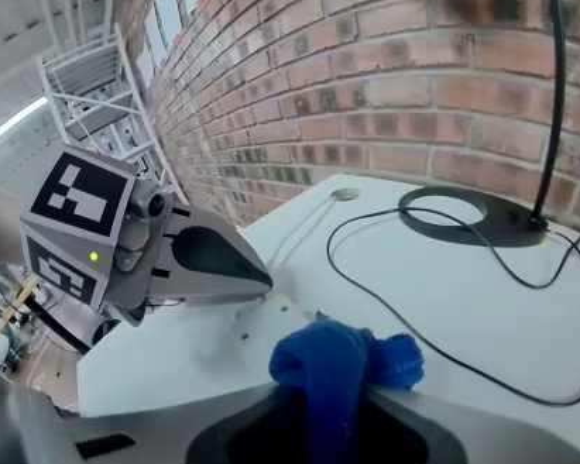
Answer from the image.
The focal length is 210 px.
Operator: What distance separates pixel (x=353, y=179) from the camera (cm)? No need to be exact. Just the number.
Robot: 44
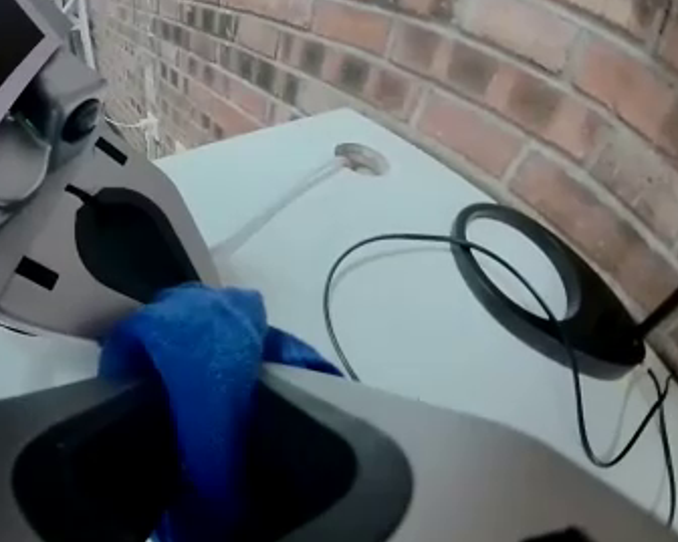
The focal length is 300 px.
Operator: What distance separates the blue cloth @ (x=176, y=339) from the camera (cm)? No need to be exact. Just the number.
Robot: 9
